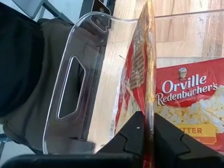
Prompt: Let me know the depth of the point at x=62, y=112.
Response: It's roughly 20.9 centimeters from the lens.

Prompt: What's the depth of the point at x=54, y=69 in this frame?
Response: Its depth is about 58.5 centimeters.

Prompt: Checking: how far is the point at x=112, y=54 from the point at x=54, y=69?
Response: 33.5 centimeters or so.

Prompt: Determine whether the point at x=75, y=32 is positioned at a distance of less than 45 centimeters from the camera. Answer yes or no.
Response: Yes

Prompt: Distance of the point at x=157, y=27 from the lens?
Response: Approximately 26.9 centimeters.

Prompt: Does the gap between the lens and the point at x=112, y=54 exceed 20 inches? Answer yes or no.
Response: No

